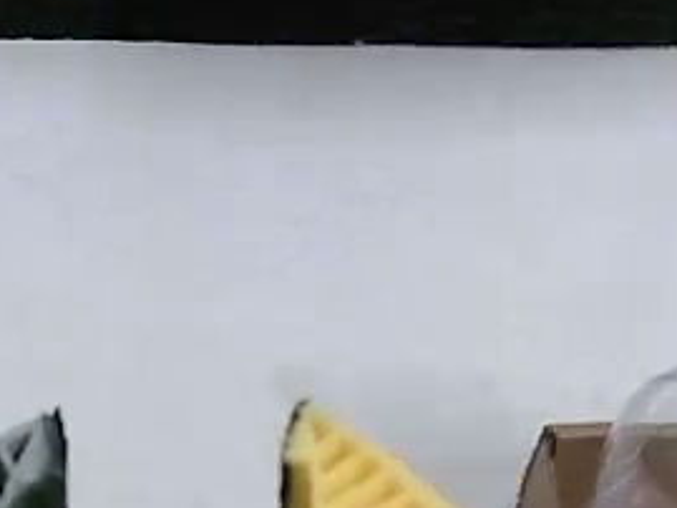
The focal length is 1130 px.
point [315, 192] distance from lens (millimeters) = 413
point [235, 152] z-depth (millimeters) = 423
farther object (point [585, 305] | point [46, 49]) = point [46, 49]
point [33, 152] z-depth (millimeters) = 413
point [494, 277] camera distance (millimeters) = 394
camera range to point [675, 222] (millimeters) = 418
